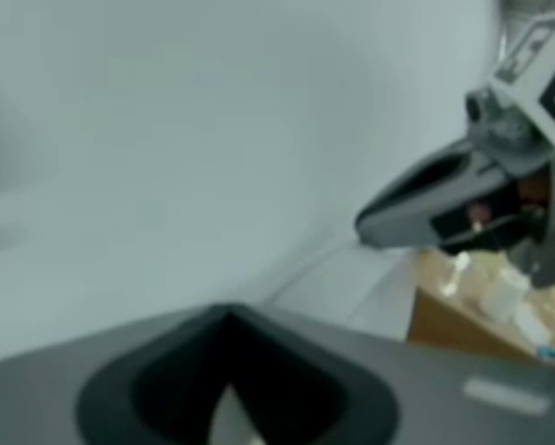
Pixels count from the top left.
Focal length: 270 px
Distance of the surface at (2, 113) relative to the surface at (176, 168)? 16.2 centimetres
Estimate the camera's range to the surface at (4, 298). 17.4 centimetres
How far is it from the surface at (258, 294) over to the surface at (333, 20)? 46.2 centimetres
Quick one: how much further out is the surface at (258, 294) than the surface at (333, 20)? 18.3 centimetres
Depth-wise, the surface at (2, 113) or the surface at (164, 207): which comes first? the surface at (2, 113)
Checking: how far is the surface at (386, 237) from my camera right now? 18.0 centimetres
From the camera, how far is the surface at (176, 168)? 25.0 centimetres
